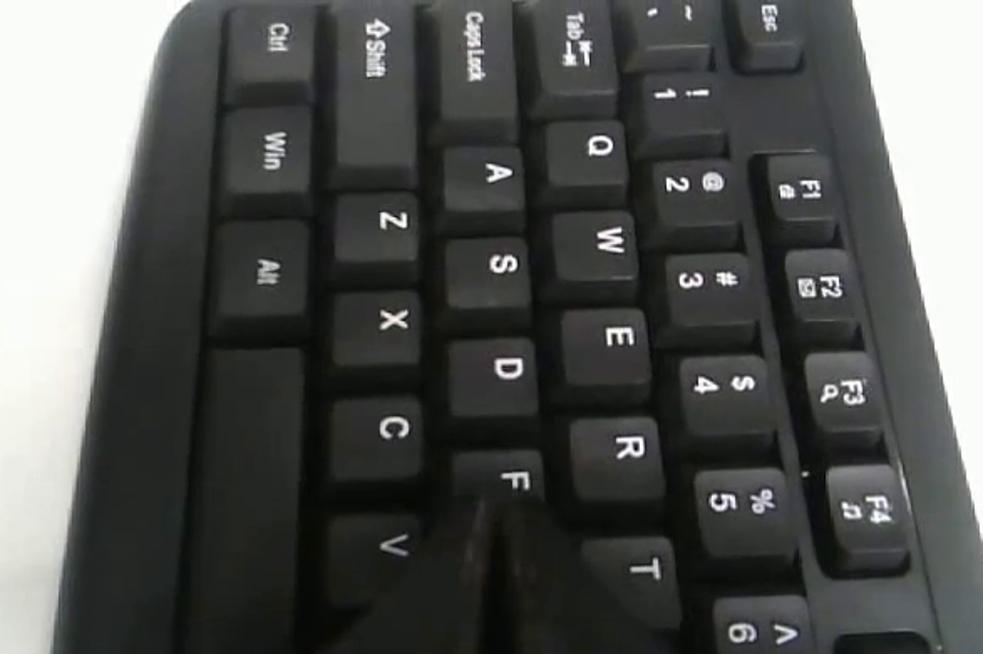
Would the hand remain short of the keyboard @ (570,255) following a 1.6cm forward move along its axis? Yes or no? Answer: yes
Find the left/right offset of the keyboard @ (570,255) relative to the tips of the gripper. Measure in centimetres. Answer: 1.4cm to the right
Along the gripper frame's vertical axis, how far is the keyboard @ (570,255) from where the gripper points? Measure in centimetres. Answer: 4.2cm up
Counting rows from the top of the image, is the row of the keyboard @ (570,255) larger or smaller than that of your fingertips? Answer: smaller
